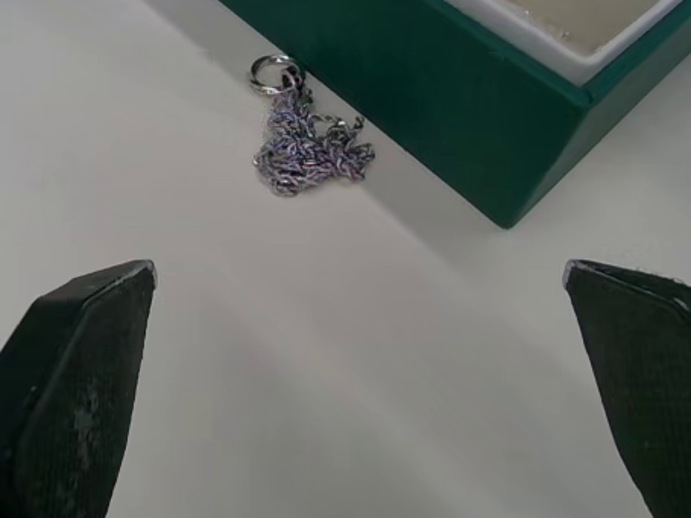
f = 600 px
Please tell me whether pixel 134,339 or pixel 459,380 is farther from the camera. Reply in plain English.
Of pixel 134,339 and pixel 459,380, the one sitting further away is pixel 459,380.
What's the depth of pixel 292,259 in this frame? Reply in plain English.
The range from the camera to pixel 292,259 is 7 inches.
What's the distance from my viewpoint to pixel 37,404? Reply in plain English.
The camera sees pixel 37,404 at a depth of 2 inches.
How far is pixel 407,296 from me, looking through this camera? Reply in plain English.
From where the picture was taken, pixel 407,296 is about 7 inches away.
Find the distance between pixel 318,420 and the camera. Reply in plain English.
Pixel 318,420 lies at roughly 6 inches from the camera.
Find the depth of pixel 378,436. Reply in plain English.
Pixel 378,436 lies at roughly 6 inches from the camera.
Compute the norm of the vector from pixel 134,339 to pixel 292,259. Reply in plain English.
Taking depth into account, pixel 134,339 and pixel 292,259 are 4 inches apart.
